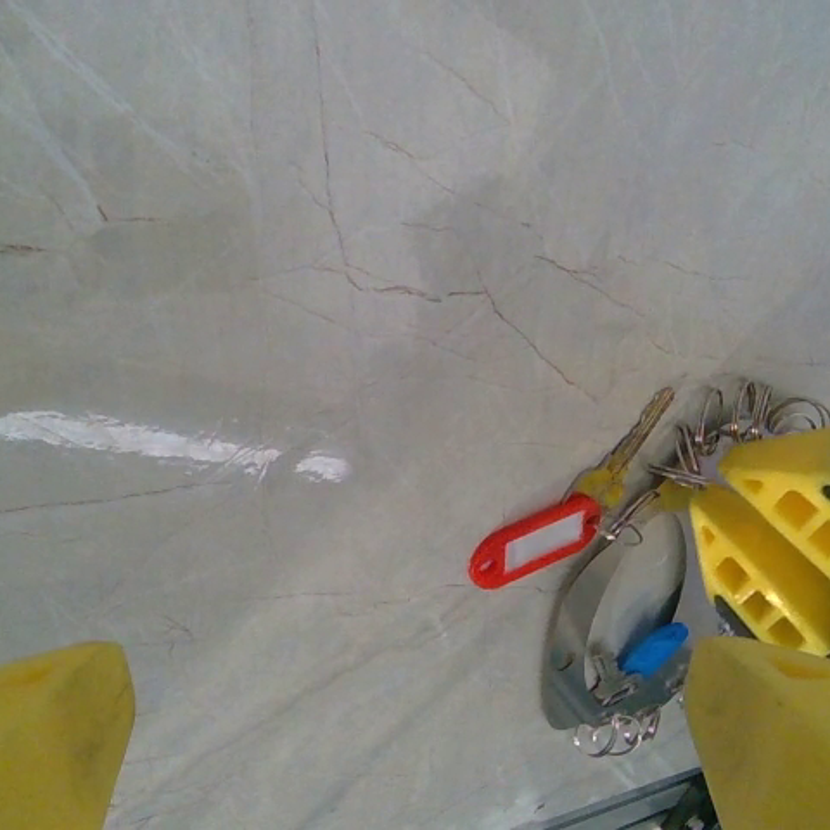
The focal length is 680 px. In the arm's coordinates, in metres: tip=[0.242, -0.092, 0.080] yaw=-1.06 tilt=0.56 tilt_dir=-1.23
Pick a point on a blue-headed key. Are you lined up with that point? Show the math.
Blue-headed key: pixel (654, 651)
Spot straight below the gripper: (238, 447)
Offset right in the picture ≈ 0.162 m
Offset up in the picture ≈ -0.159 m
Picture right, in the arm's axes = (cos(yaw), sin(yaw)) = (cos(-1.06), sin(-1.06)) = (0.489, -0.872)
Picture up, in the arm's axes = (-sin(yaw), cos(yaw)) = (0.872, 0.489)
Move = offset right · picture right + offset up · picture up = 0.162 · (0.489, -0.872) + (-0.159) · (0.872, 0.489) = (-0.059, -0.219) m
New position = tip + move = (0.242, -0.092) + (-0.059, -0.219) = (0.183, -0.311) m
Distance to move = √((-0.059)² + (-0.219)²) = 0.227 m
Lined up (within 0.02 m)? 0.227 ≥ 0.02, so no
